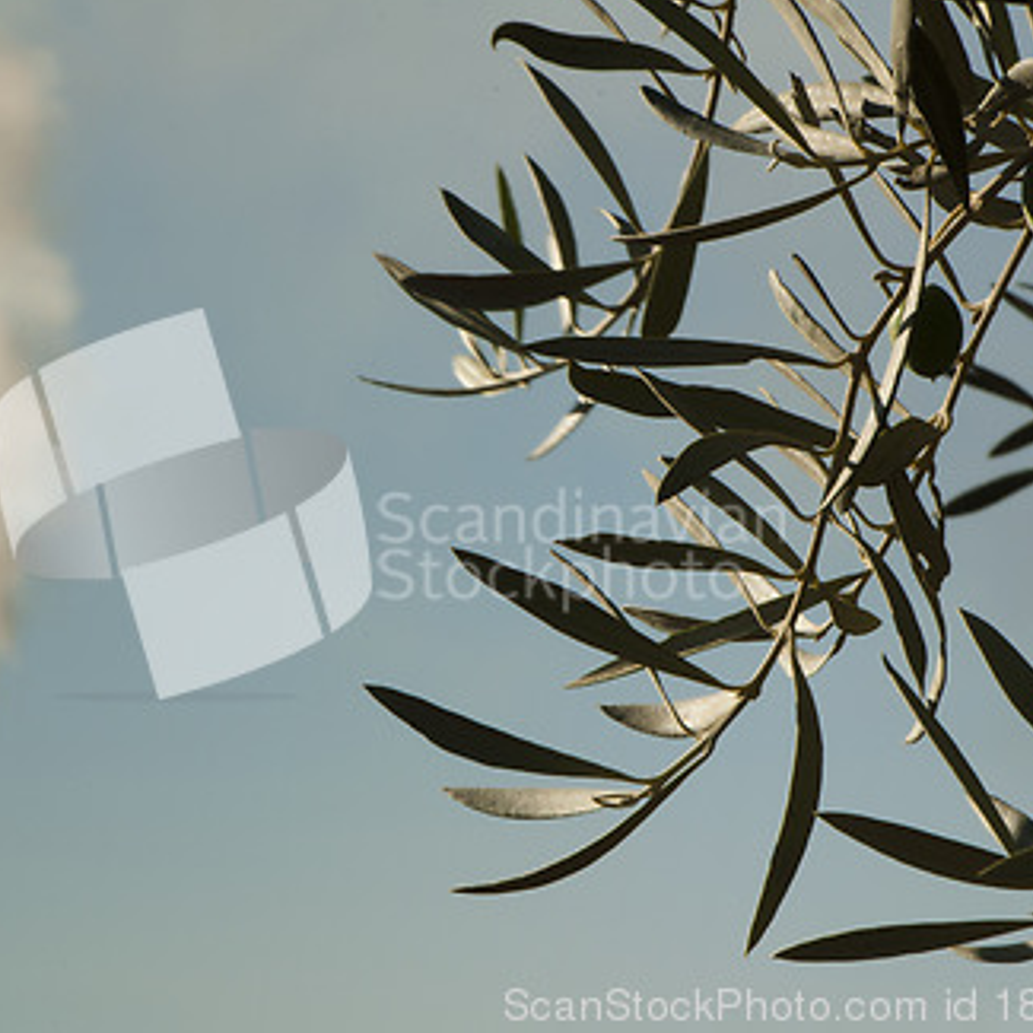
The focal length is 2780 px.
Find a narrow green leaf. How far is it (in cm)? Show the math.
Pixel: (665, 351)
Endpoints: (529, 348), (824, 363)
Size in the image = √((824 − 529)² + (363 − 348)²) = 295 px
Actual size ≈ 5.7 cm
Depth = focal length × actual size ÷ size in the image = 2780 × 5.7 ÷ 295 = 53.7 cm
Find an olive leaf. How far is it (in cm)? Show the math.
Pixel: (793, 812)
Endpoints: (751, 948), (802, 672)
Size in the image = √((802 − 751)² + (948 − 672)²) = 281 px
Actual size ≈ 5.5 cm
Depth = focal length × actual size ÷ size in the image = 2780 × 5.5 ÷ 281 = 54.4 cm
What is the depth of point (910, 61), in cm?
50.3
